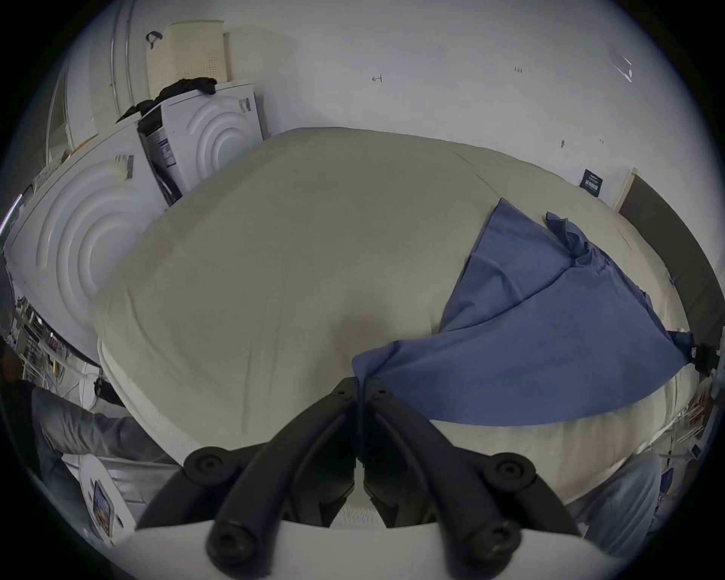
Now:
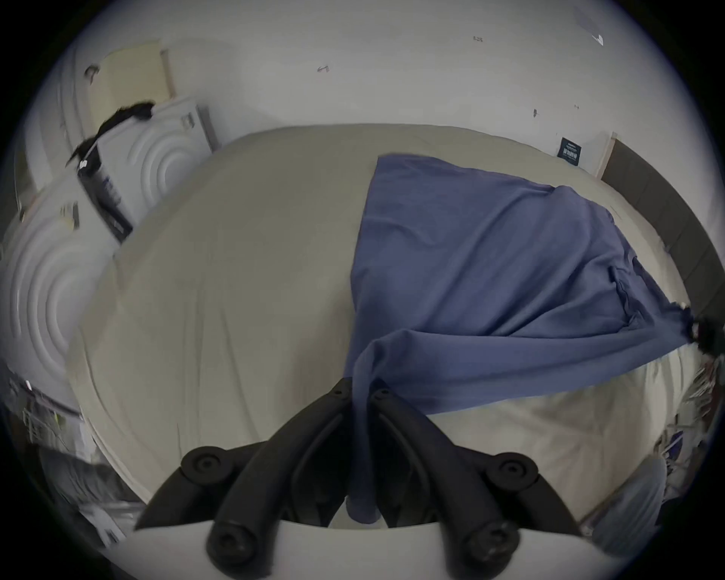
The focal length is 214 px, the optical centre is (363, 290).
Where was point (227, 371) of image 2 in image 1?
[312, 297]
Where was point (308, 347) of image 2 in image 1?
[383, 285]
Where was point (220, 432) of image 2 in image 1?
[300, 343]
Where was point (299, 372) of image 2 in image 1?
[376, 301]
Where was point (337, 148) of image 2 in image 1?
[389, 155]
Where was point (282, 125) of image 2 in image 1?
[331, 125]
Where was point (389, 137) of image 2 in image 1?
[432, 152]
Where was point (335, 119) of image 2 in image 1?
[382, 128]
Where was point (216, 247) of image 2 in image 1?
[292, 213]
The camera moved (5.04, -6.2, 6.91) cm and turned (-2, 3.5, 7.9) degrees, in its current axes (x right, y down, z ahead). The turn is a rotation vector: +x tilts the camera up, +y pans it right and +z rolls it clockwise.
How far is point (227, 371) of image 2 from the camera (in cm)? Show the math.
Same point in image 1: (312, 297)
Lens distortion: too large to triangulate
Estimated depth ≈ 15.3 cm
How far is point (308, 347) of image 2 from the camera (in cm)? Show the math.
Same point in image 1: (383, 285)
Lens distortion: small
Corrected for the turn = (383, 285) rotated by (2, -3.5, -7.9) degrees = (369, 276)
Disparity in y = 276 - 347 = -71 px
Pixels from centre = 276 - 290 = -14 px
Depth = (focal length × move down - pixels from centre × move ahead) / disparity = (214 × (-6.2) - (-14) × 6.91) / (-71) = (-1326.8 - (-96.74)) / (-71) = -1230.06 / (-71) = 17.3 cm
